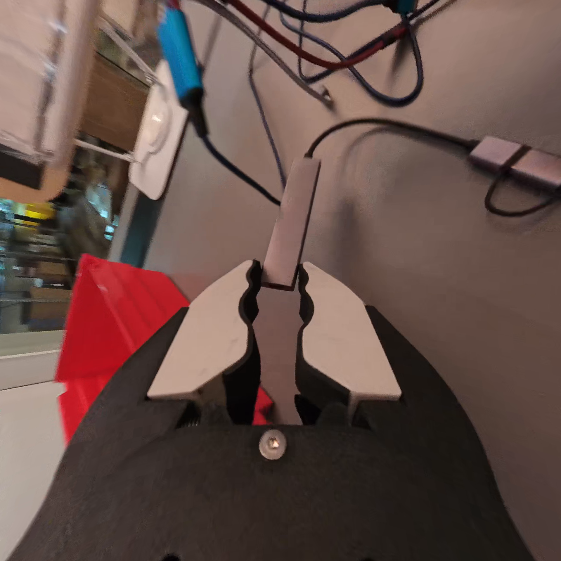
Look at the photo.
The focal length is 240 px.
the slim grey hub located at column 296, row 218/the red bin located at column 121, row 312 farther from lens ... the red bin
measured depth of the grey bench located at column 425, row 303 ... 15.7 centimetres
camera-nearest of point column 218, row 39 and point column 4, row 245 ... point column 218, row 39
